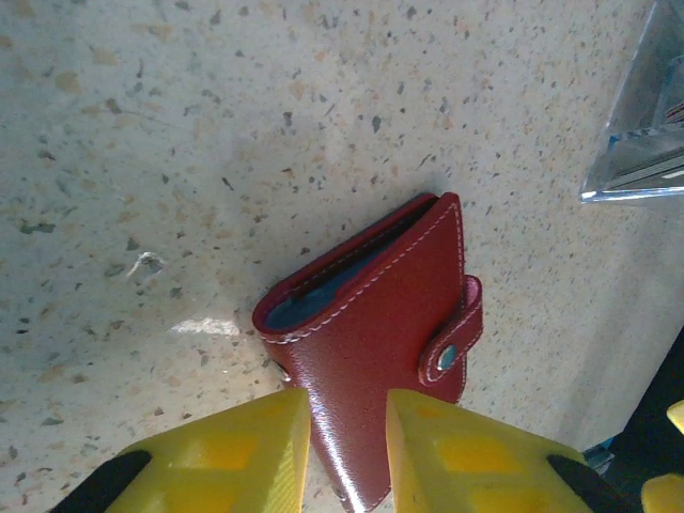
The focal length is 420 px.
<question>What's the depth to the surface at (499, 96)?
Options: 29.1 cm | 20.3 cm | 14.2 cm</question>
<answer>14.2 cm</answer>
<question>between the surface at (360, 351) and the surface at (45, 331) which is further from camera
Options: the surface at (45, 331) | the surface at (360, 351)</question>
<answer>the surface at (360, 351)</answer>
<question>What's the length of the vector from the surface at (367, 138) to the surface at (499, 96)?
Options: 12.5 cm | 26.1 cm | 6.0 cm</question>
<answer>6.0 cm</answer>
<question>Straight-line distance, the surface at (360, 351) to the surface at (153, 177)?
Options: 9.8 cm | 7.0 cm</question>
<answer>7.0 cm</answer>
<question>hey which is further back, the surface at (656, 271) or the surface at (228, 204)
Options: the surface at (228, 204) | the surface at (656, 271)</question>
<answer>the surface at (656, 271)</answer>
